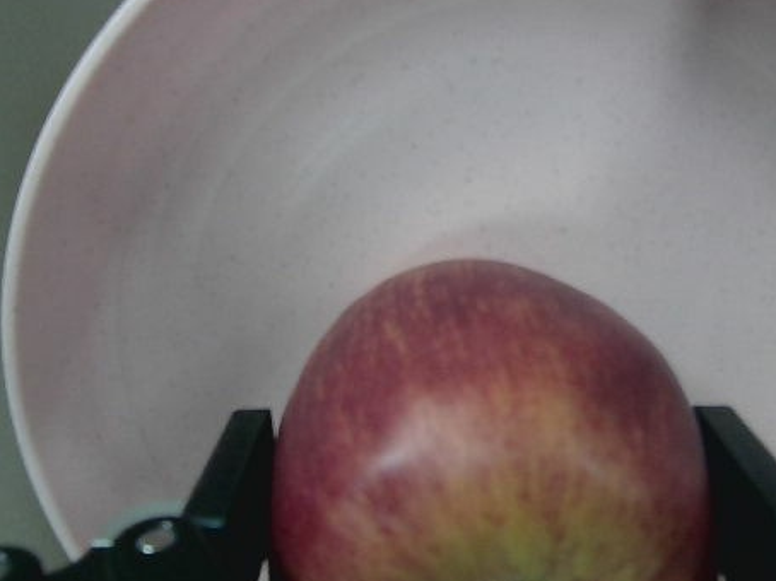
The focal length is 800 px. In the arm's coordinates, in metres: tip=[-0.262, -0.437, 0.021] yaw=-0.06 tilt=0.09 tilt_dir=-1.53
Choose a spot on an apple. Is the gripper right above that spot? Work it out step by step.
Apple: pixel (494, 440)
Spot straight below the gripper: (480, 442)
Offset right in the image ~ -0.001 m
Offset up in the image ~ 0.028 m
Image right, in the arm's axes = (cos(yaw), sin(yaw)) = (cos(-0.06), sin(-0.06)) = (0.998, -0.060)
Image up, in the arm's axes = (-sin(yaw), cos(yaw)) = (0.060, 0.998)
Move = offset right * image right + offset up * image up = -0.001 * (0.998, -0.060) + 0.028 * (0.060, 0.998) = (0.001, 0.028) m
New position = tip + move = (-0.262, -0.437) + (0.001, 0.028) = (-0.261, -0.409) m
Length of the move = sqrt(0.001**2 + 0.028**2) = 0.028 m
Lined up (within 0.02 m)? 0.028 >= 0.02, so no
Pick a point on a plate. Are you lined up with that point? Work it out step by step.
Plate: pixel (376, 98)
Spot straight below the gripper: (480, 442)
Offset right in the image ~ -0.019 m
Offset up in the image ~ 0.067 m
Image right, in the arm's axes = (cos(yaw), sin(yaw)) = (cos(-0.06), sin(-0.06)) = (0.998, -0.060)
Image up, in the arm's axes = (-sin(yaw), cos(yaw)) = (0.060, 0.998)
Move = offset right * image right + offset up * image up = -0.019 * (0.998, -0.060) + 0.067 * (0.060, 0.998) = (-0.015, 0.068) m
New position = tip + move = (-0.262, -0.437) + (-0.015, 0.068) = (-0.277, -0.369) m
Length of the move = sqrt((-0.015)**2 + 0.068**2) = 0.070 m
Lined up (within 0.02 m)? 0.070 >= 0.02, so no
